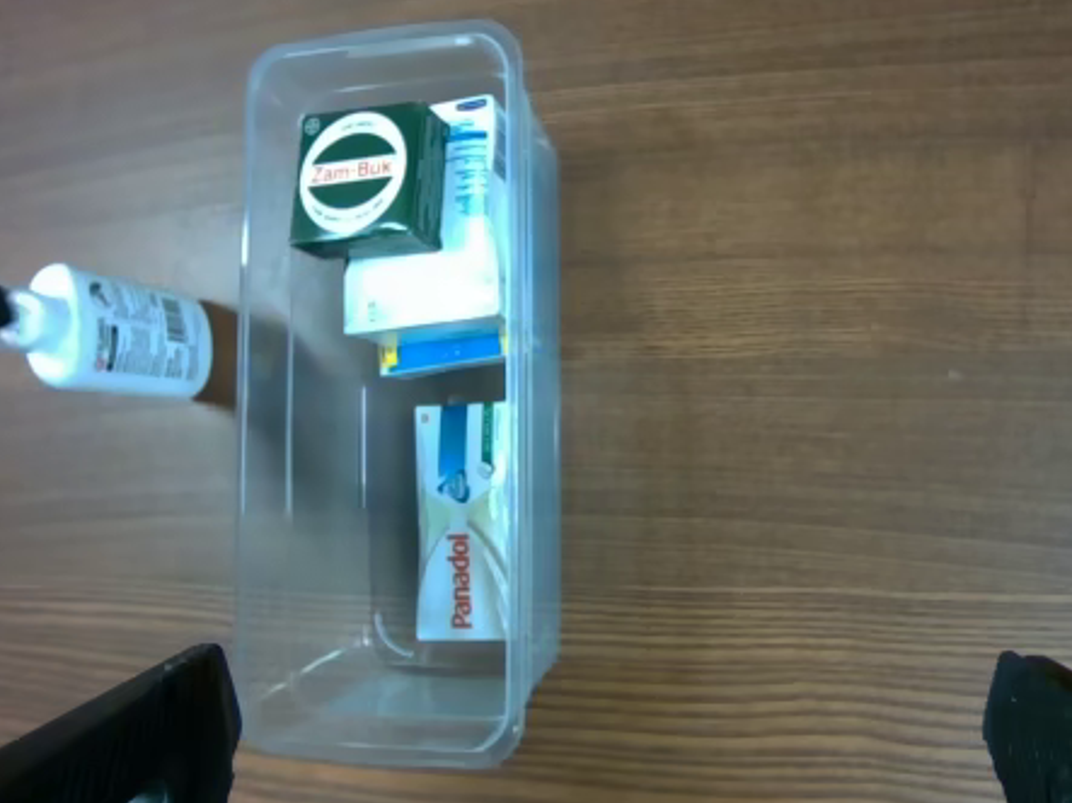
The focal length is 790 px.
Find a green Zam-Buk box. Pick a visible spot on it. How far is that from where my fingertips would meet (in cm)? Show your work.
Where the fingertips would meet: at (629, 687), depth ≈ 9.5 cm
Green Zam-Buk box: at (373, 148), depth ≈ 34.4 cm
Forward = object depth - fingertip depth = 34.4 - 9.5 = 24.9 cm
Right of the fingertips ≈ -11.3 cm
Down from the fingertips ≈ -14.5 cm
Total distance = sqrt(forward^2 + right^2 + down^2) = sqrt(24.9^2 + (-11.3)^2 + (-14.5)^2) = 31.0 cm
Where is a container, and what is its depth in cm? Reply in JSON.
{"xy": [361, 695], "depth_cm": 38.8}
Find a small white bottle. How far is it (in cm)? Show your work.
Location: (110, 332)
Opposite edges: (92, 390), (120, 282)
Apparent size = sqrt((120 - 92)^2 + (390 - 282)^2) = 112 px
True size ≈ 5.7 cm
Depth = focal length * true size / apparent size = 790 * 5.7 / 112 = 40.2 cm
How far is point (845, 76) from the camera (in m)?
0.41
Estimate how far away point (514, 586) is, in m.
0.33
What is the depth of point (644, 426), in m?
0.41
